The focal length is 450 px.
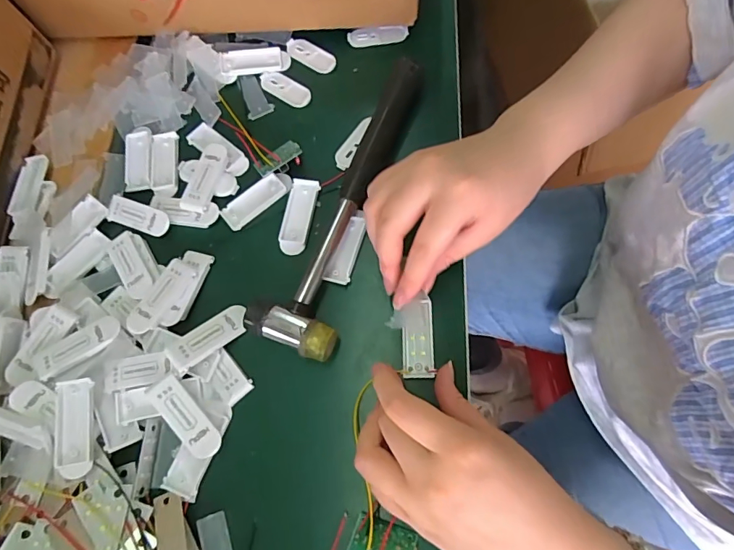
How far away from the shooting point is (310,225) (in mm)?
332

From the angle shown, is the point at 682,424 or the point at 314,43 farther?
the point at 314,43

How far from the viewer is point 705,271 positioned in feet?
0.764

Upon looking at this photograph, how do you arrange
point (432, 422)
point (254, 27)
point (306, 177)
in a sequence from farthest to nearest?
point (254, 27) > point (306, 177) > point (432, 422)

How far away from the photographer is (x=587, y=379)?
42.6 cm

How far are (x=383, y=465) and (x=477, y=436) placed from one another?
0.054 m

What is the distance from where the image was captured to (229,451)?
284 millimetres

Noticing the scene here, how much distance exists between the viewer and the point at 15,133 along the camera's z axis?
356 mm

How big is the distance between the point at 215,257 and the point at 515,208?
21.2 cm

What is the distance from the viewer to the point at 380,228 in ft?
0.871

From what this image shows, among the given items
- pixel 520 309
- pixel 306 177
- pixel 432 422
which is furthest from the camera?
pixel 520 309

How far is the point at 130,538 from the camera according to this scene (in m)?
0.257

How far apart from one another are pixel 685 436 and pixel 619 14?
285mm

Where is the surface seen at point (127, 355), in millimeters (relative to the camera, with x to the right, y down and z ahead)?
(-159, 54, 299)

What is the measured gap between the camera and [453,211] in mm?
247

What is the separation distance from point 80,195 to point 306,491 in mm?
277

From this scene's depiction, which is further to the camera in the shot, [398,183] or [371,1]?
[371,1]

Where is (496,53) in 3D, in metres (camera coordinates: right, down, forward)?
(0.368, -0.629, 1.274)

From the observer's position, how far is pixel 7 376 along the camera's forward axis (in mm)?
297

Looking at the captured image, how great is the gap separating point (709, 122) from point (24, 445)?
436 mm

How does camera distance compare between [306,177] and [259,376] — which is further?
[306,177]

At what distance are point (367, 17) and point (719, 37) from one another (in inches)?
9.60

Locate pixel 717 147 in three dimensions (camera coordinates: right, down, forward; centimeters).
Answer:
(17.7, -6.5, 22.6)
